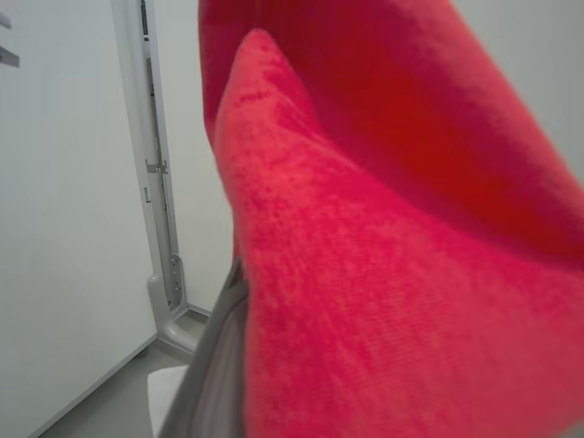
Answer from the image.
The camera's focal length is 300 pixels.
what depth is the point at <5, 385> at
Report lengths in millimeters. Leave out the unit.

423

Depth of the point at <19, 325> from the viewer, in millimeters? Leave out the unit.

431

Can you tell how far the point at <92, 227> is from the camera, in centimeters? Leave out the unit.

52.7

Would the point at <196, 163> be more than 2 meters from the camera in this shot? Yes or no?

no

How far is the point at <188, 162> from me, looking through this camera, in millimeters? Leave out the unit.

697

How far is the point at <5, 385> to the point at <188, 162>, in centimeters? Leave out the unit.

54.8

